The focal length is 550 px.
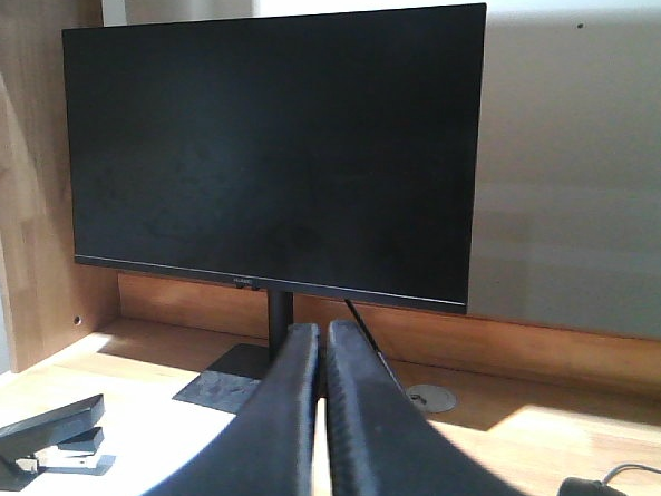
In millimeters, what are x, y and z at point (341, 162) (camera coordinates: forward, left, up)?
(601, -12, 95)

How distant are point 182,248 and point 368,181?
262 mm

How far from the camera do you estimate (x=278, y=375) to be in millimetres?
97

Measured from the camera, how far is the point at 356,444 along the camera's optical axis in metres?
0.073

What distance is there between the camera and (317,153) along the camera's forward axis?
1.999ft

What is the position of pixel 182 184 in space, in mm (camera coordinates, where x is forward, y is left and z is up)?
(678, 185, 80)

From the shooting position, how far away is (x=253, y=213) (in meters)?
0.651

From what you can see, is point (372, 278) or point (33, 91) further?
point (33, 91)

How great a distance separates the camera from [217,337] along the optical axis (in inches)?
35.23

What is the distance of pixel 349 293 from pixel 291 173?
0.503 feet

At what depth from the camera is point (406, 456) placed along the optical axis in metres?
0.068

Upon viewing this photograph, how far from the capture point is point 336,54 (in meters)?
0.582

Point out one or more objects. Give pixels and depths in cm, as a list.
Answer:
- stapler [44, 441]: 54.6 cm
- monitor [276, 154]: 62.6 cm

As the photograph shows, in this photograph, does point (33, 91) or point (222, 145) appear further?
point (33, 91)

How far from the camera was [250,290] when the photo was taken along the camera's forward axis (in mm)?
874

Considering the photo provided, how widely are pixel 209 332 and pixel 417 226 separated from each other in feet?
1.541

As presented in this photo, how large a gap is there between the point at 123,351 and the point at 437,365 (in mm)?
476

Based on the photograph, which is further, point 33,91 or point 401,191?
point 33,91
